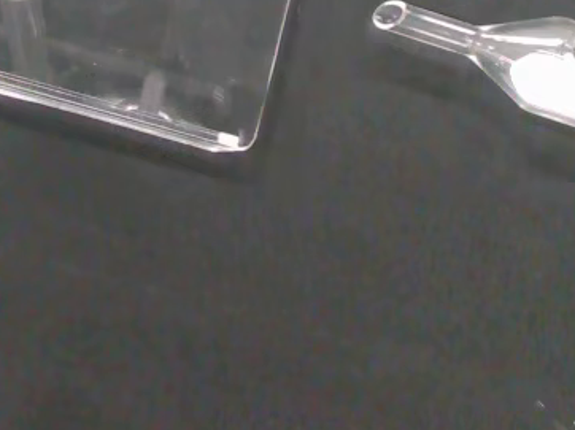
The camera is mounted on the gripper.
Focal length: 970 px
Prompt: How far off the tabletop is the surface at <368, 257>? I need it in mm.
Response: approx. 0 mm

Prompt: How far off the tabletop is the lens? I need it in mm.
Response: approx. 316 mm

